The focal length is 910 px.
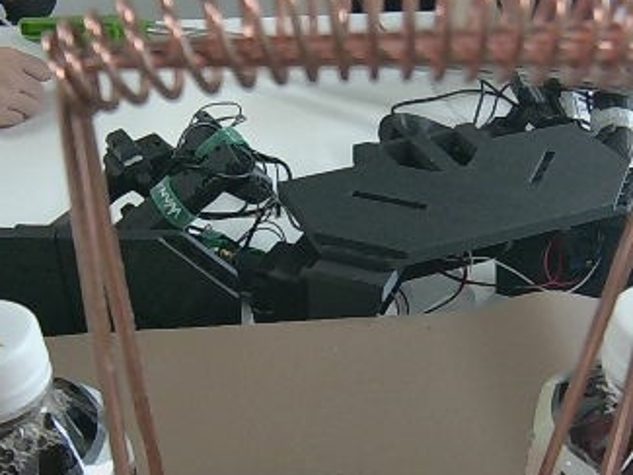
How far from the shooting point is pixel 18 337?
221mm

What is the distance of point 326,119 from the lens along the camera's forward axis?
95.3 centimetres

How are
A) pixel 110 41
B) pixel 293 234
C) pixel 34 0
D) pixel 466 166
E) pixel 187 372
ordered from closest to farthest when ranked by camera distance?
pixel 110 41 < pixel 187 372 < pixel 466 166 < pixel 293 234 < pixel 34 0

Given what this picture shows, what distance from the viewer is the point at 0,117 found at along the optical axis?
0.921 meters

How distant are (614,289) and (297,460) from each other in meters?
0.321

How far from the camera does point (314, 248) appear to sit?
0.600 m

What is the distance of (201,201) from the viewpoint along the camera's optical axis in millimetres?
677

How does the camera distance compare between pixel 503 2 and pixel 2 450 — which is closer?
pixel 503 2

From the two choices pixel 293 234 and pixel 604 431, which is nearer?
pixel 604 431

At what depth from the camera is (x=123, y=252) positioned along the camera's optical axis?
540 mm

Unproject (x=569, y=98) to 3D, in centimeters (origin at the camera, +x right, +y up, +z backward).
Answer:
(23.4, 12.8, -85.0)

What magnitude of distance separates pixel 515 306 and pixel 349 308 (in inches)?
4.02

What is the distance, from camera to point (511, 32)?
119mm

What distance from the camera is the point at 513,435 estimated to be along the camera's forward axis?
1.561ft

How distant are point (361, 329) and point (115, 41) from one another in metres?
0.429

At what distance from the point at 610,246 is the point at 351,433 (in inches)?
10.85

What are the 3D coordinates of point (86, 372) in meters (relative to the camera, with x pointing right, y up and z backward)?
(-0.130, -0.077, -0.511)

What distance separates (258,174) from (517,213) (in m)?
0.210

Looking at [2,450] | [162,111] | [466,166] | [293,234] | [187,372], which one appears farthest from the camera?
[162,111]

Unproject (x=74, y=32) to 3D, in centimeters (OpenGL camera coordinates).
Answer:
(-3.1, 2.7, -12.1)

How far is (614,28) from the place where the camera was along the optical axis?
0.398 ft

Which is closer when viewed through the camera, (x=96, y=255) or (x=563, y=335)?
(x=96, y=255)
